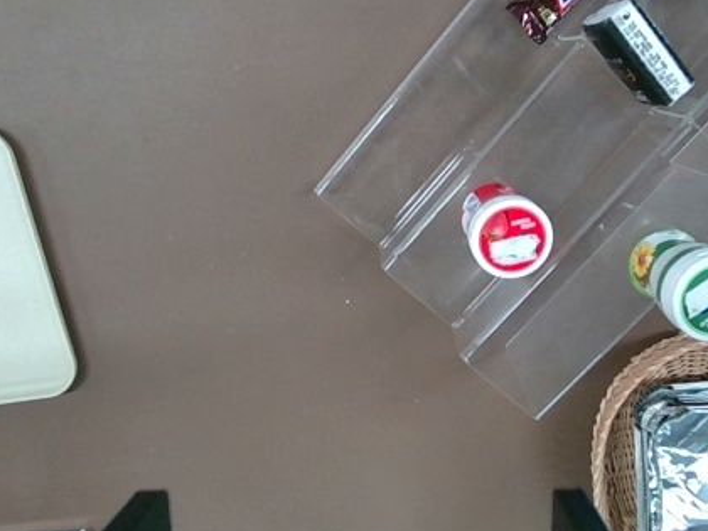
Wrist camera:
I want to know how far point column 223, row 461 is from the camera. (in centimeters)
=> 68.9 centimeters
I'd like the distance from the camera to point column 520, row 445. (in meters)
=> 0.669 meters
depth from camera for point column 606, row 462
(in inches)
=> 25.2 inches
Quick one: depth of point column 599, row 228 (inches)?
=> 23.1 inches
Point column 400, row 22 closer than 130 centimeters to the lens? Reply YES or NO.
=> YES
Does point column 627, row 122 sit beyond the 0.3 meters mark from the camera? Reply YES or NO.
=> YES
